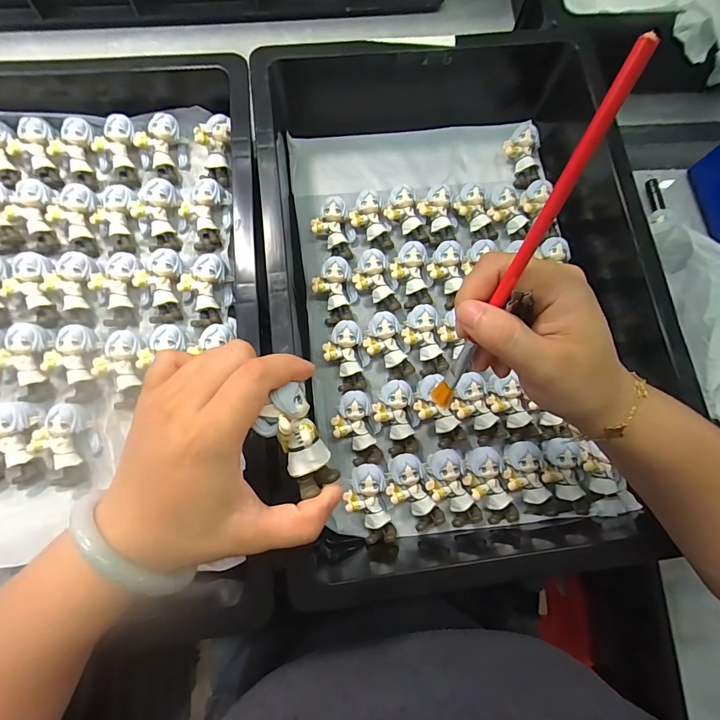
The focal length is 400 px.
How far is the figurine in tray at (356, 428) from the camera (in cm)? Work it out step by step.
Edge pixels: (349, 390), (362, 463)
Actual span parallel to the image plane ≈ 6.5 cm
Span in pixels = √((362 - 349)² + (463 - 390)²) = 74 px
Depth = focal length × actual span / span in pixels = 400 × 6.5 / 74 = 35.1 cm
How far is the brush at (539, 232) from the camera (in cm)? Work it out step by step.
Edge pixels: (653, 33), (435, 405)
Actual span parallel to the image plane ≈ 19.1 cm
Span in pixels = √((653 - 435)² + (405 - 33)²) = 431 px
Depth = focal length × actual span / span in pixels = 400 × 19.1 / 431 = 17.7 cm
